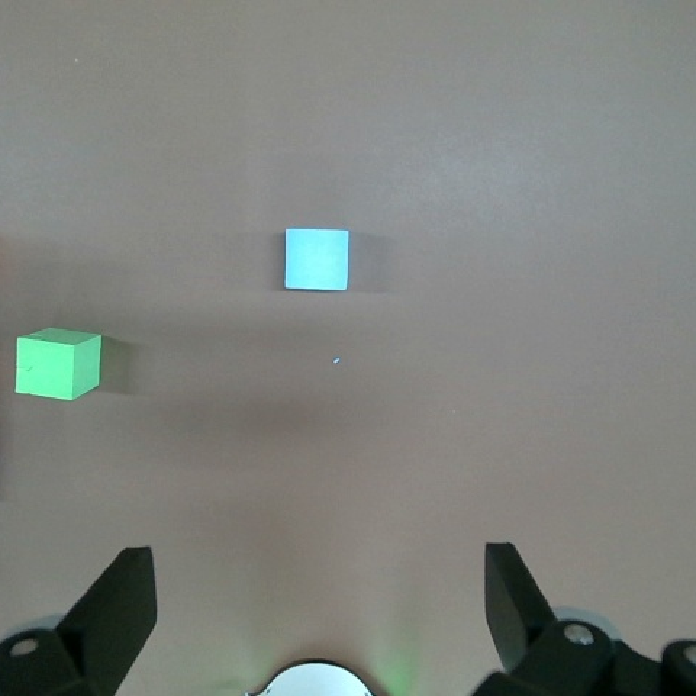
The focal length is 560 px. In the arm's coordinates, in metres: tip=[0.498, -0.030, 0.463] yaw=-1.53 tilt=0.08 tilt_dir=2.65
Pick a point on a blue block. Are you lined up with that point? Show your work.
Blue block: pixel (316, 253)
Spot straight below the gripper: (359, 327)
Offset right in the picture: about -0.040 m
Offset up in the picture: about 0.083 m
Picture right, in the arm's axes = (cos(yaw), sin(yaw)) = (cos(-1.53), sin(-1.53)) = (0.041, -0.999)
Picture up, in the arm's axes = (-sin(yaw), cos(yaw)) = (0.999, 0.041)
Move = offset right * picture right + offset up * picture up = -0.040 * (0.041, -0.999) + 0.083 * (0.999, 0.041) = (0.081, 0.043) m
Goal = tip + move = (0.498, -0.030) + (0.081, 0.043) = (0.579, 0.013) m
Length of the move = sqrt(0.081^2 + 0.043^2) = 0.092 m
Lined up (within 0.02 m)? 0.092 >= 0.02, so no
